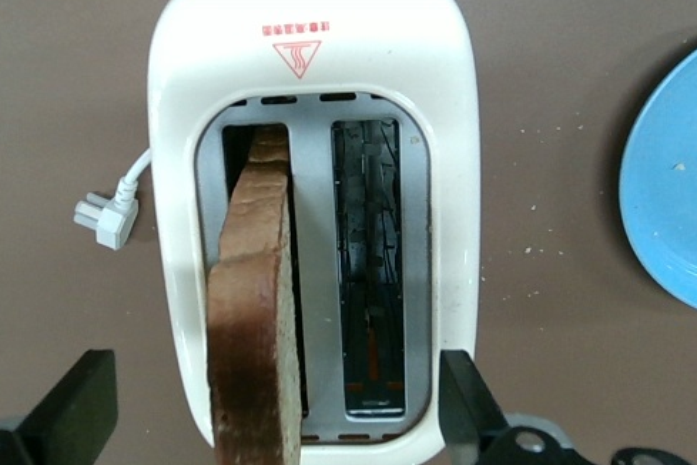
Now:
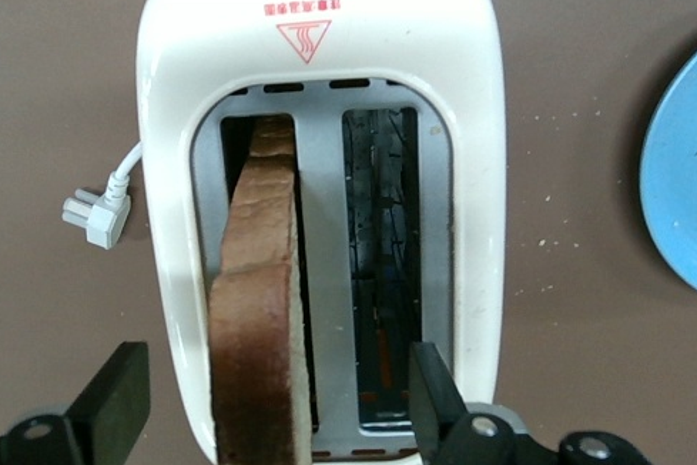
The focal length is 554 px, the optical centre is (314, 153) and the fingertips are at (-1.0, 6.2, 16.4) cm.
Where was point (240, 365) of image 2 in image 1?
[233, 339]
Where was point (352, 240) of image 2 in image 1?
[345, 243]
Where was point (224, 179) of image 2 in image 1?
[225, 181]
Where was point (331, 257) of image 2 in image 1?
[320, 254]
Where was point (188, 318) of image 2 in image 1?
[190, 308]
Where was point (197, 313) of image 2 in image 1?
[198, 303]
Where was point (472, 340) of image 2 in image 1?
[448, 332]
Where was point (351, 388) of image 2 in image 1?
[338, 376]
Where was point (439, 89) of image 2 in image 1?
[418, 102]
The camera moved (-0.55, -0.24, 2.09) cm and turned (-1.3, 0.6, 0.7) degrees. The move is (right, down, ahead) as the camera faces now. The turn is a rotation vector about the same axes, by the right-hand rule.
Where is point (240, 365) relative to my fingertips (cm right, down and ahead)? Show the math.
In image 1: (233, 339)
Lens distortion: small
With the camera's turn undone = (233, 339) rotated by (1.3, -0.6, -0.7) degrees = (230, 326)
Shift in y = 326 - 365 = -39 px
Pixels from centre = 326 - 153 = 173 px
Depth = (focal length * move down - pixels from centre * move ahead) / shift = (554 * (-0.24) - 173 * 2.09) / (-39) = (-132.96 - 361.57) / (-39) = -494.53 / (-39) = 12.7 cm
Right of the camera = (x - centre x) * depth / focal length = (240 - 314) * 12.7 / 554 = -1.7 cm
Down from the camera = (y - centre y) * depth / focal length = (365 - 153) * 12.7 / 554 = 4.9 cm
Offset = (right, down, depth) - fingertips = (-1.7, 4.9, 12.7) - (-1.0, 6.2, 16.4) = (-0.7, -1.3, -3.7) cm
If I closed now, would that point be between the fingertips? maybe
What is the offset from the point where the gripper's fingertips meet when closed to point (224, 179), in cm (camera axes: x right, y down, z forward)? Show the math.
In image 1: (225, 181)
Lens distortion: small
With the camera's turn undone = (225, 181) rotated by (1.3, -0.6, -0.7) degrees = (219, 170)
Shift in y = 170 - 179 = -9 px, too small to triangulate
Depth by eye ≈ 19.4 cm
Right of the camera = (x - centre x) * depth / focal length = (224 - 314) * 19.4 / 554 = -3.2 cm
Down from the camera = (y - centre y) * depth / focal length = (179 - 153) * 19.4 / 554 = 0.9 cm
Offset = (right, down, depth) - fingertips = (-3.2, 0.9, 19.4) - (-1.0, 6.2, 16.4) = (-2.2, -5.3, 3.0) cm
If I closed now, would that point be between the fingertips? no
